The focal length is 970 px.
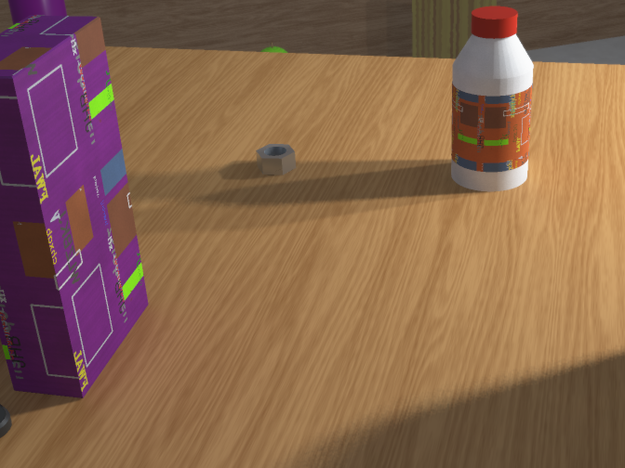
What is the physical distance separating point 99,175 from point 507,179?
0.977ft

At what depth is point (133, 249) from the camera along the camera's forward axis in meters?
0.545

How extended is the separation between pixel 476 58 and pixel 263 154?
0.174 metres

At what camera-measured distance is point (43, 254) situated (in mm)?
457

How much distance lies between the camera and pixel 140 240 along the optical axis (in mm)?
641

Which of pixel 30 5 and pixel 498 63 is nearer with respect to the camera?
pixel 498 63

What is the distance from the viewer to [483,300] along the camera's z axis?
0.555 metres

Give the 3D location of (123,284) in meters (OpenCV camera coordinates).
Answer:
(-0.104, 0.028, 0.535)

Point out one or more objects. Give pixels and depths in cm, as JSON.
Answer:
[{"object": "bottle", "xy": [491, 104], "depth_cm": 64.2}, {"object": "box", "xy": [46, 198], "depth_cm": 44.9}, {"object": "nut", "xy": [275, 159], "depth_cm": 71.0}]

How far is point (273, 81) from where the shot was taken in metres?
0.892

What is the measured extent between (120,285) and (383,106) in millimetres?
361

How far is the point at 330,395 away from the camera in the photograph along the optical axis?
48.9 centimetres

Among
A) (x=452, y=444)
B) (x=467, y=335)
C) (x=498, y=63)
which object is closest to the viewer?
(x=452, y=444)

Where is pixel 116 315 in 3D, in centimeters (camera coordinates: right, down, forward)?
(-10.6, 4.4, 53.0)

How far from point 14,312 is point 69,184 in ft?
0.230

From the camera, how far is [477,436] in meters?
0.455

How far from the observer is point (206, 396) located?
494mm
